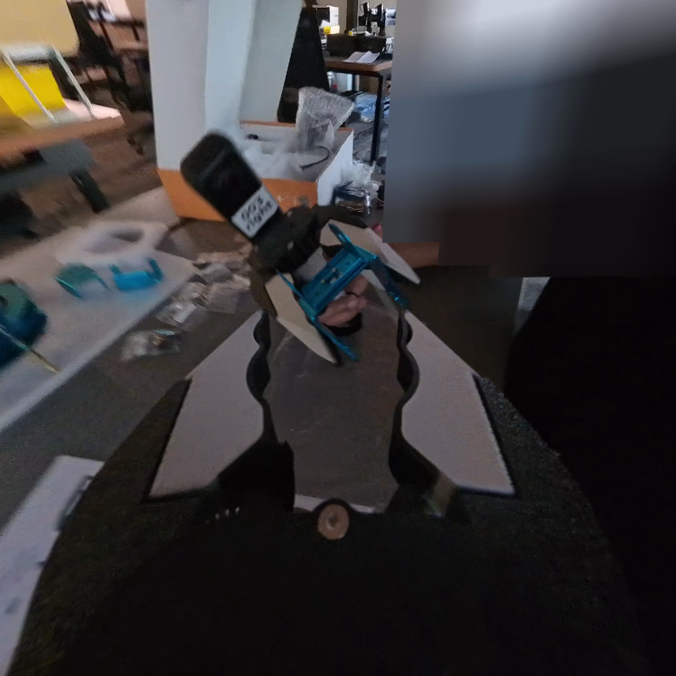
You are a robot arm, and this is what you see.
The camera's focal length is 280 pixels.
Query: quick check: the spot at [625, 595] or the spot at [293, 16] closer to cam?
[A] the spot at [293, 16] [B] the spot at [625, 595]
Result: B
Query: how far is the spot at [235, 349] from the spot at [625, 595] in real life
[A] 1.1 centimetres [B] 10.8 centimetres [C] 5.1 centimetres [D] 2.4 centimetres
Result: B
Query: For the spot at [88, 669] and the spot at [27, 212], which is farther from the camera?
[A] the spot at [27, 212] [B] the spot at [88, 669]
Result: A
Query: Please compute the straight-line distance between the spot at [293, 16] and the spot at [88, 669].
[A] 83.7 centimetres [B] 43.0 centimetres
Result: A
